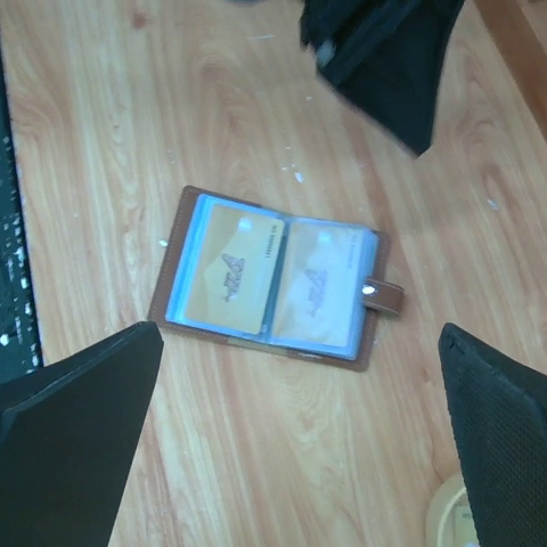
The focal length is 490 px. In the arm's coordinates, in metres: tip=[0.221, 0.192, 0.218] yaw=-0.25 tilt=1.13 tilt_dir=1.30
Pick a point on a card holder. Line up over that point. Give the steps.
Card holder: pixel (316, 325)
Going straight down, the gripper lands at: (291, 375)
Offset right in the picture ≈ 0.016 m
Offset up in the picture ≈ 0.033 m
Picture right, in the arm's axes = (cos(yaw), sin(yaw)) = (cos(-0.25), sin(-0.25)) = (0.969, -0.247)
Picture up, in the arm's axes = (-sin(yaw), cos(yaw)) = (0.247, 0.969)
Move = offset right · picture right + offset up · picture up = 0.016 · (0.969, -0.247) + 0.033 · (0.247, 0.969) = (0.024, 0.028) m
New position = tip + move = (0.221, 0.192) + (0.024, 0.028) = (0.245, 0.220) m
Length of the move = √(0.024² + 0.028²) = 0.037 m
Lined up before moving (within 0.02 m)? 0.037 ≥ 0.02, so no
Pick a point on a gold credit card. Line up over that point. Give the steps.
Gold credit card: pixel (231, 279)
Going straight down, the gripper lands at: (291, 375)
Offset right in the picture ≈ -0.043 m
Offset up in the picture ≈ 0.065 m
Picture right, in the arm's axes = (cos(yaw), sin(yaw)) = (cos(-0.25), sin(-0.25)) = (0.969, -0.247)
Picture up, in the arm's axes = (-sin(yaw), cos(yaw)) = (0.247, 0.969)
Move = offset right · picture right + offset up · picture up = -0.043 · (0.969, -0.247) + 0.065 · (0.247, 0.969) = (-0.026, 0.074) m
New position = tip + move = (0.221, 0.192) + (-0.026, 0.074) = (0.195, 0.266) m
Length of the move = √((-0.026)² + 0.074²) = 0.078 m
Lined up before moving (within 0.02 m)? 0.078 ≥ 0.02, so no
